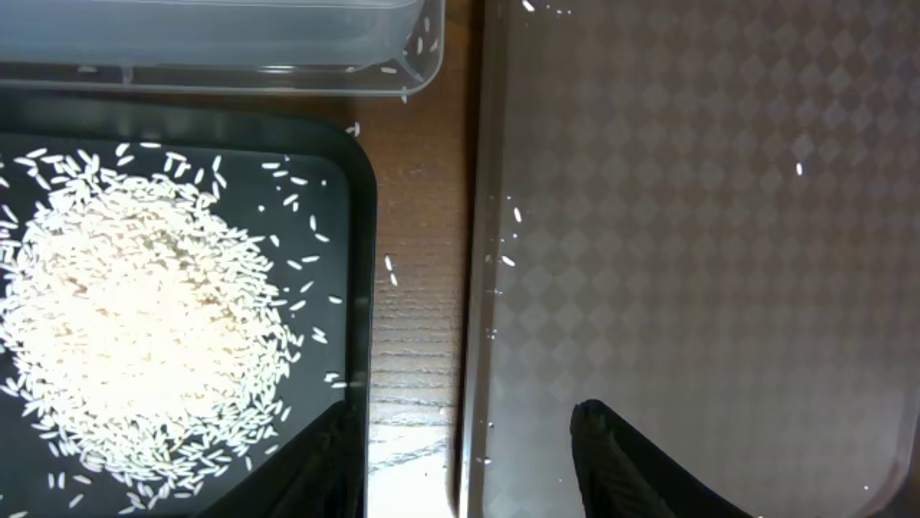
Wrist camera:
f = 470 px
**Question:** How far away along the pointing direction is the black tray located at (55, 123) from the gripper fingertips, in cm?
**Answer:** 10.6 centimeters from the fingertips.

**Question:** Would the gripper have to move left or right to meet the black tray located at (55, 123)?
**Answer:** Left for the black tray located at (55, 123).

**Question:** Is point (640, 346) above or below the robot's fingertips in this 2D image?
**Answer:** In the 2D image, point (640, 346) is above the robot's fingertips.

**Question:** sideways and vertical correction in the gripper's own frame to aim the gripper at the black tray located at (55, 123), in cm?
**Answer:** You'd move 15.2 centimeters to the left and 4.2 centimeters up.

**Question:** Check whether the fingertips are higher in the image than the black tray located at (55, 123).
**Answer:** No.

